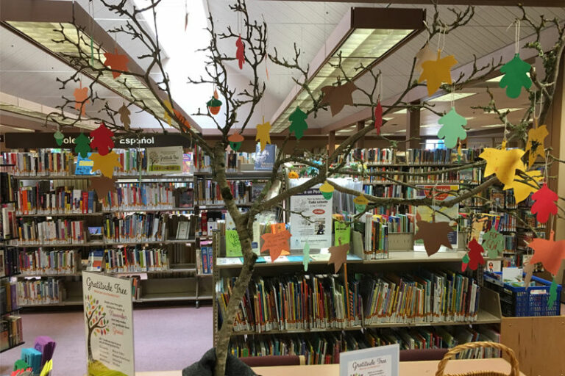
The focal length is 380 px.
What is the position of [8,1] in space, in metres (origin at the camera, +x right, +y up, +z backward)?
(-2.20, 1.49, -3.07)

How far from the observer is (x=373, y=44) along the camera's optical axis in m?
4.30

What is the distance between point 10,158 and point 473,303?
598 cm

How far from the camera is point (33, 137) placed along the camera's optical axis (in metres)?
5.50

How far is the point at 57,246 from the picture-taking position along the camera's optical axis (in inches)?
214

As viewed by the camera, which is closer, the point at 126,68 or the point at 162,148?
the point at 126,68

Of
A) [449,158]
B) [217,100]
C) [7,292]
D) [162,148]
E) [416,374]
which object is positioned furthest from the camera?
[449,158]

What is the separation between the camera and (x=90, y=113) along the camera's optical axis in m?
14.3

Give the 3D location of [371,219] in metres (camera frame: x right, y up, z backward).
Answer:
(0.68, -0.25, -2.96)

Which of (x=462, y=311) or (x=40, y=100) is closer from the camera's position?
(x=462, y=311)

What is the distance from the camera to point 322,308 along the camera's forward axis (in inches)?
111

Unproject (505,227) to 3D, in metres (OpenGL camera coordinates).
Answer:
(4.01, -0.71, -6.91)

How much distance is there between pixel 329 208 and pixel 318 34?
5.13m

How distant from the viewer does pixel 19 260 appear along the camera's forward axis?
524 centimetres

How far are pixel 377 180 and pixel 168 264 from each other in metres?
5.00

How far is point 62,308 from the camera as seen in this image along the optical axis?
5414 millimetres

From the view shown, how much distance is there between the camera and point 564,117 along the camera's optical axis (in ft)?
17.5

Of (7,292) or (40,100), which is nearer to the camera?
(7,292)

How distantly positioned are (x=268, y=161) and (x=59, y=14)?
129 inches

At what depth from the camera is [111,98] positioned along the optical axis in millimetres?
14430

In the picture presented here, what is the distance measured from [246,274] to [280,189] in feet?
9.54

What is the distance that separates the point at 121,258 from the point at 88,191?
1084mm

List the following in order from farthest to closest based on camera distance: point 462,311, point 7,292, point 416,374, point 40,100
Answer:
point 40,100 → point 7,292 → point 462,311 → point 416,374
